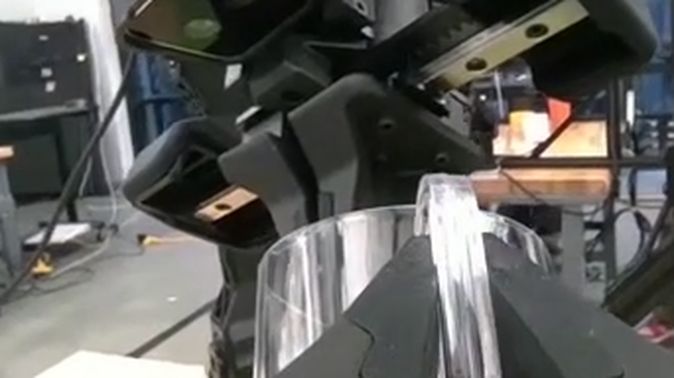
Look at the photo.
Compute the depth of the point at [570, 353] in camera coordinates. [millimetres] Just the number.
64
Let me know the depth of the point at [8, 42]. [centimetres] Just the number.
410.8
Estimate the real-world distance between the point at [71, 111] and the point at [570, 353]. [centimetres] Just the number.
472.1
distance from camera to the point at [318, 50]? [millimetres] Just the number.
199
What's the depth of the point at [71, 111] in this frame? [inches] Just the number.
173.2
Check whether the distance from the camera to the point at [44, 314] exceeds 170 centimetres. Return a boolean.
True
